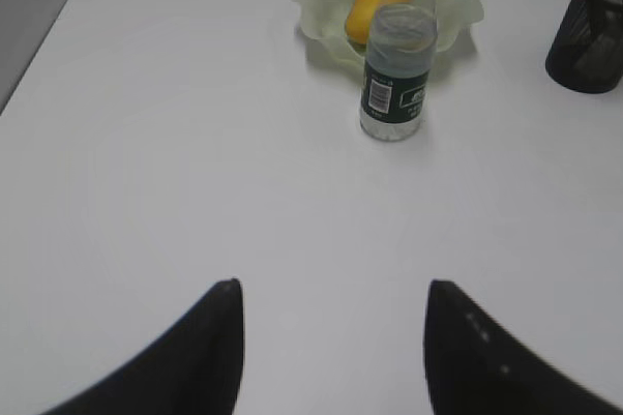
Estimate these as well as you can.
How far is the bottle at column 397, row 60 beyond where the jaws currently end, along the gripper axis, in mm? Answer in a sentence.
The forward offset of the bottle at column 397, row 60 from the gripper's fingertips along the gripper's pointing direction is 328 millimeters.

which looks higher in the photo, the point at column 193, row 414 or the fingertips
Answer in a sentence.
The fingertips are higher in the photo.

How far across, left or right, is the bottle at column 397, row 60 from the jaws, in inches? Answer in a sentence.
The left/right displacement of the bottle at column 397, row 60 relative to the tool tip is 2.3 inches to the right.

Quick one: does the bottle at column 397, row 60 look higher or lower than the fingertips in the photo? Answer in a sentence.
The bottle at column 397, row 60 is higher in the photo.

